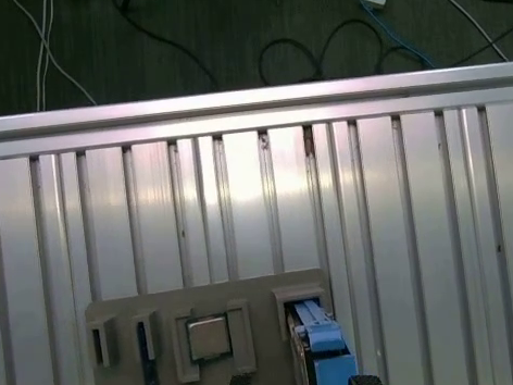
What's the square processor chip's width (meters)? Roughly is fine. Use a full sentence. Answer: A grasp on the square processor chip requires a jaw opening of about 0.03 m.
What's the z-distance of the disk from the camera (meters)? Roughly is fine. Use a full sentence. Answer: The estimated depth of the disk from the camera is 0.22 m.
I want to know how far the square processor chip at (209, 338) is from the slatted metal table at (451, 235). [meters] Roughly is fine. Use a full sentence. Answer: The distance from the square processor chip to the slatted metal table is 0.23 m.
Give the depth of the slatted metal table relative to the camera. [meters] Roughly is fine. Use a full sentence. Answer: Looking through the camera, the slatted metal table is about 0.39 m away.
